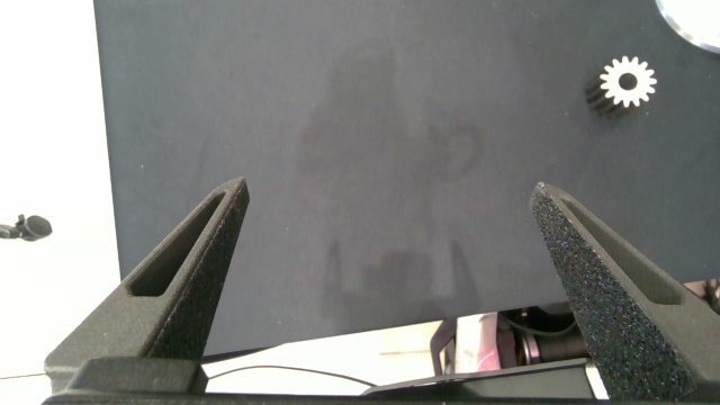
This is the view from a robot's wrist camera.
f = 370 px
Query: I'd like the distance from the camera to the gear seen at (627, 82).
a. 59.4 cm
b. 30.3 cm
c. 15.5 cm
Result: b
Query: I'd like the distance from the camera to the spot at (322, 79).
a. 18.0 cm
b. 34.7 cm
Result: b
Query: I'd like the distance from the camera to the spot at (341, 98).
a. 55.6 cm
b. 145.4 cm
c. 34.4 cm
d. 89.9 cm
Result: c
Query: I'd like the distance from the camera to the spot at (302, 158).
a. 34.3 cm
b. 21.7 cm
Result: a
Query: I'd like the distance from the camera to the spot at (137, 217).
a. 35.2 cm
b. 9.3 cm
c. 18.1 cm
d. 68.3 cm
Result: a
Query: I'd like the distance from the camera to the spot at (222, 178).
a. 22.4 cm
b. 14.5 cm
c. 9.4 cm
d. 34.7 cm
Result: d
